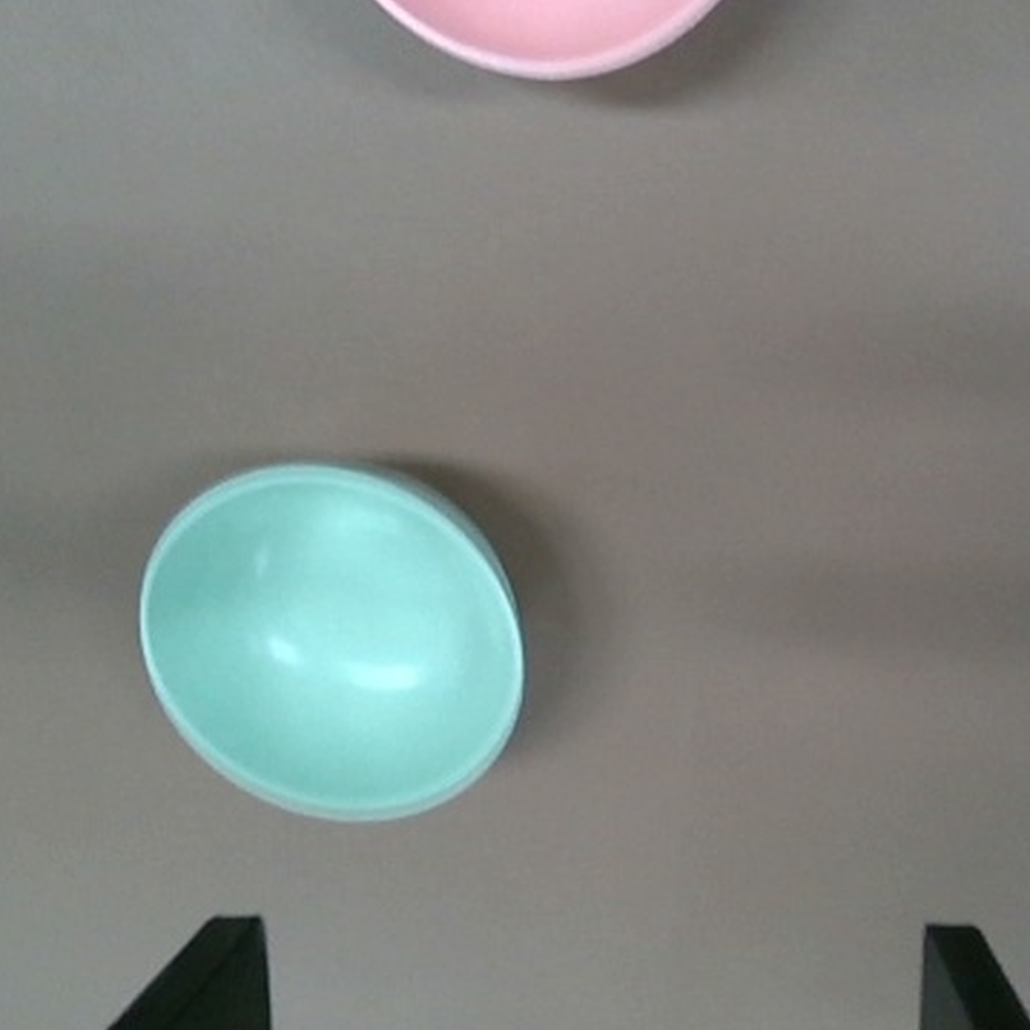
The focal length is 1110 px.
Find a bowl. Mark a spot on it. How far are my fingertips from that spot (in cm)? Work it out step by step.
Where the fingertips would meet: at (605, 948), depth ≈ 16.4 cm
Bowl: at (331, 612), depth ≈ 44.3 cm
Forward = object depth − fingertip depth = 44.3 − 16.4 = 27.9 cm
Right of the fingertips ≈ -12.8 cm
Down from the fingertips ≈ -3.2 cm
Straight-line distance = √(forward² + right² + down²) = √(27.9² + (-12.8)² + (-3.2)²) = 30.9 cm
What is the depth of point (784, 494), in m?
0.420
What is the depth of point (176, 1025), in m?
0.122
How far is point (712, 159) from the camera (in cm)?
37.6
